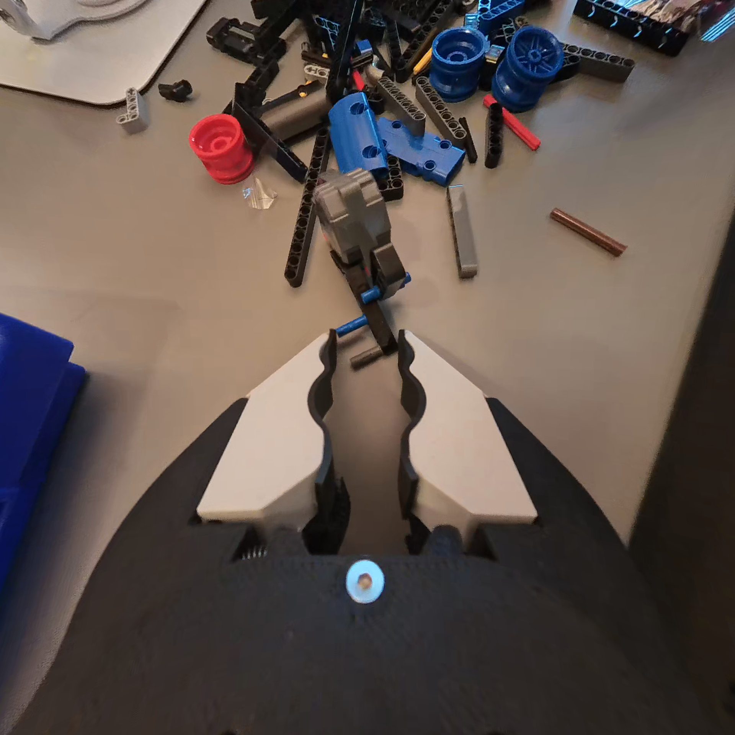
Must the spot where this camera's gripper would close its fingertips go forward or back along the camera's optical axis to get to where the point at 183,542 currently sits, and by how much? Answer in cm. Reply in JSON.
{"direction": "back", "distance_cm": 9.4}

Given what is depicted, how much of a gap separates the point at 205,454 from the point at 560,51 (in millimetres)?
257

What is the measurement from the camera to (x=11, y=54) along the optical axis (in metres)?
0.239

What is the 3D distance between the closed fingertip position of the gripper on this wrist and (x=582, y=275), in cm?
11.2

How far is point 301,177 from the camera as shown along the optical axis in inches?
7.14

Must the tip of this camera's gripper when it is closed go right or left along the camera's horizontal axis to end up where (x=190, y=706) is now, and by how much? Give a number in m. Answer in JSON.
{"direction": "left", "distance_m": 0.022}

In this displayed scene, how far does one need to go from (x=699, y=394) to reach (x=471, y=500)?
132 millimetres

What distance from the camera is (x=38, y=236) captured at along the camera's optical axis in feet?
0.634

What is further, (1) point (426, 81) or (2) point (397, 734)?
(1) point (426, 81)

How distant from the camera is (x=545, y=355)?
0.146 m

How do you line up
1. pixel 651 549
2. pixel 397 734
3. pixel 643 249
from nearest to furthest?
1. pixel 397 734
2. pixel 651 549
3. pixel 643 249

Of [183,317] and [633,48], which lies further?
[633,48]

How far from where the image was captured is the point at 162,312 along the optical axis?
6.74 inches

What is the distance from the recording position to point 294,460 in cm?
7.4

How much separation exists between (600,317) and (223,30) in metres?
0.316

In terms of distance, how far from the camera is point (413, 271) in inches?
6.46

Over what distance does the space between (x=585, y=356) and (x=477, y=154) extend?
127 millimetres

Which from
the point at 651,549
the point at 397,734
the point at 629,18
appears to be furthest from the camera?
the point at 629,18

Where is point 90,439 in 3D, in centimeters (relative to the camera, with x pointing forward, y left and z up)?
(15.5, 13.9, -3.6)

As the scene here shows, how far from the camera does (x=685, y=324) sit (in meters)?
0.143

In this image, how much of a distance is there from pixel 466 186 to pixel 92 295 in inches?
8.79

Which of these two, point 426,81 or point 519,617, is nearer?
point 519,617

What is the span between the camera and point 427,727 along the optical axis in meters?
0.036

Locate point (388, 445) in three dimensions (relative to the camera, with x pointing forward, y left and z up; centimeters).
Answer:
(14.2, -1.0, -3.6)

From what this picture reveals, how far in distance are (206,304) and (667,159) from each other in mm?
263

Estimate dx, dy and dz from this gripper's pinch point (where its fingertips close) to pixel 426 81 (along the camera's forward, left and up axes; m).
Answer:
(0.036, -0.036, 0.158)

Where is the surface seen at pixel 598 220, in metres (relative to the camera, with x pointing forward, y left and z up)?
(0.162, -0.121, 0.077)
